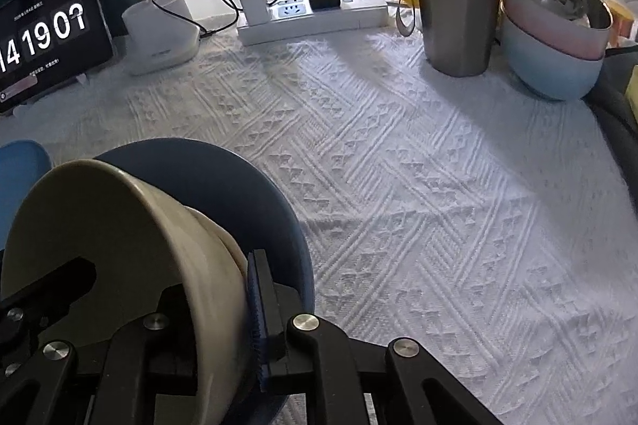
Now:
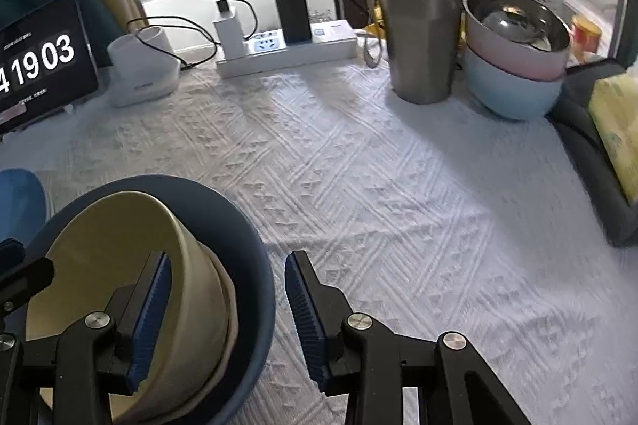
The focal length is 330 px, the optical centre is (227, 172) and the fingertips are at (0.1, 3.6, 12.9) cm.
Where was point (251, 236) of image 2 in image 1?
[283, 212]
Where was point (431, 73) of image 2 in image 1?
[469, 44]
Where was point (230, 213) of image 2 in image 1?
[259, 185]
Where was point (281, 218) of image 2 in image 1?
[311, 194]
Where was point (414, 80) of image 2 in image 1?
[451, 50]
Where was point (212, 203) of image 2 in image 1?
[234, 176]
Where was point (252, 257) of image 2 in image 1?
[287, 235]
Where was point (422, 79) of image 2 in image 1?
[459, 49]
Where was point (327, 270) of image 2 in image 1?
[361, 254]
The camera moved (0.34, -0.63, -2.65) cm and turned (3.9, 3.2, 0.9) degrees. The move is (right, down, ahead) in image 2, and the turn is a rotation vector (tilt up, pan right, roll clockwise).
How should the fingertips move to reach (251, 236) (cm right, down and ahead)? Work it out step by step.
In image 1: (283, 212)
Lens distortion: small
With the camera's turn undone = (283, 212) rotated by (-3.9, -3.2, -0.9) degrees = (265, 234)
Parallax in x = 265 − 251 = 14 px
Pixels from centre = 265 − 227 = 38 px
Depth = (focal length × move right − pixels from centre × move ahead) / parallax = (330 × 0.34 − 38 × (-2.65)) / 14 = (112.2 − (-100.7)) / 14 = 212.9 / 14 = 15.2 cm
Right of the camera = (x − centre x) × depth / focal length = (251 − 227) × 15.2 / 330 = 1.1 cm
Down from the camera = (y − centre y) × depth / focal length = (236 − 172) × 15.2 / 330 = 2.9 cm
Offset = (right, down, depth) − fingertips = (1.1, 2.9, 15.2) − (0.1, 3.6, 12.9) = (1.0, -0.7, 2.3) cm
Between the fingers? no
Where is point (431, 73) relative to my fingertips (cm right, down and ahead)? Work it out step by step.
In image 1: (469, 44)
Lens distortion: too large to triangulate
Depth by eye ≈ 26.1 cm
Right of the camera ≈ 19.5 cm
Down from the camera ≈ -9.4 cm
Offset = (right, down, depth) − fingertips = (19.5, -9.4, 26.1) − (0.1, 3.6, 12.9) = (19.4, -13.0, 13.2) cm
Between the fingers? no
